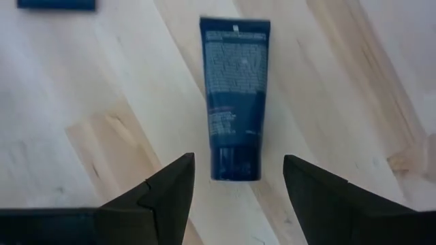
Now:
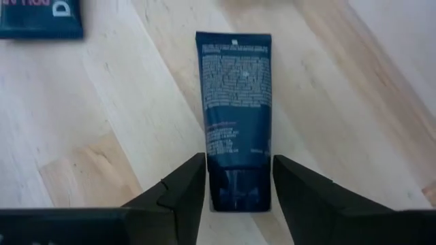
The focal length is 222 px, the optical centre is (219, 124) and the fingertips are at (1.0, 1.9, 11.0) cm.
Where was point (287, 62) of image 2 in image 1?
[284, 41]
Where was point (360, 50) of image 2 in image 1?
[353, 32]
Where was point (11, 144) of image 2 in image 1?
[40, 107]
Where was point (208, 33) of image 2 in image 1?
[212, 19]
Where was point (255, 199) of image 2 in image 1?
[247, 171]
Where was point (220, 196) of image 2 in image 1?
[220, 167]
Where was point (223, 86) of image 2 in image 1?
[223, 72]
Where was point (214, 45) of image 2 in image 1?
[217, 32]
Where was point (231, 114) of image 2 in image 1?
[231, 99]
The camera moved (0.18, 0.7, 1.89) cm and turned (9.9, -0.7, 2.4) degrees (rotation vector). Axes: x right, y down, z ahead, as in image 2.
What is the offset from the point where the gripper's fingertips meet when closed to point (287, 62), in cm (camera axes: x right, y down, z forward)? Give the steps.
Same point in image 1: (284, 41)
Lens distortion: small
Without the rotation = (284, 41) rotated by (-9.9, 0.7, -2.4) degrees = (281, 80)
Shift in y = 80 - 62 = 18 px
Pixels from centre = 80 - 124 = -44 px
Depth = (focal length * move down - pixels from centre * move ahead) / shift = (222 * 0.7 - (-44) * 1.89) / 18 = (155.4 - (-83.16)) / 18 = 238.56 / 18 = 13.3 cm
Right of the camera = (x - centre x) * depth / focal length = (287 - 219) * 13.3 / 222 = 4.1 cm
Down from the camera = (y - centre y) * depth / focal length = (62 - 124) * 13.3 / 222 = -3.7 cm
From the fingertips = (right, down, depth) - fingertips = (4.1, -3.7, 13.3) - (1.0, 1.9, 11.0) = (3.1, -5.6, 2.3) cm
Between the fingers? no
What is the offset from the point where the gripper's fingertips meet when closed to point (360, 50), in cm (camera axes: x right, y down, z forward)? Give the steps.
Same point in image 1: (353, 32)
Lens distortion: small
Without the rotation = (353, 32) rotated by (-9.9, 0.7, -2.4) degrees = (346, 69)
Shift in y = 69 - 50 = 19 px
Pixels from centre = 69 - 124 = -55 px
Depth = (focal length * move down - pixels from centre * move ahead) / shift = (222 * 0.7 - (-55) * 1.89) / 19 = (155.4 - (-103.95)) / 19 = 259.35 / 19 = 13.7 cm
Right of the camera: about 8.8 cm
Down from the camera: about -4.7 cm
From the fingertips = (right, down, depth) - fingertips = (8.8, -4.7, 13.7) - (1.0, 1.9, 11.0) = (7.8, -6.6, 2.7) cm
Between the fingers? no
